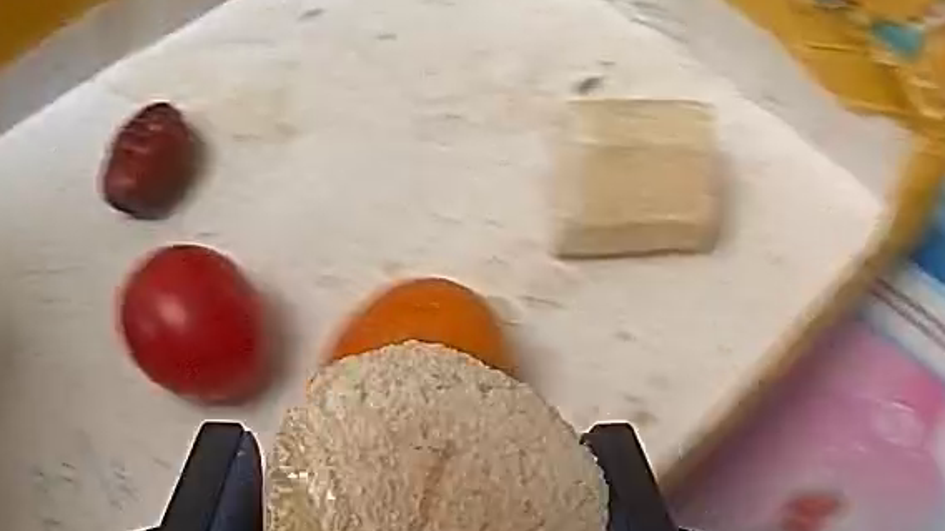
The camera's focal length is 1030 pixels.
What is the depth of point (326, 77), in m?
0.264
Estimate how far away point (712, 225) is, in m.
0.210
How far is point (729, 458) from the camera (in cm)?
19.3
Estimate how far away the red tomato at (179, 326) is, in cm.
20.9
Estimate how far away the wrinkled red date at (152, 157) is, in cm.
24.9
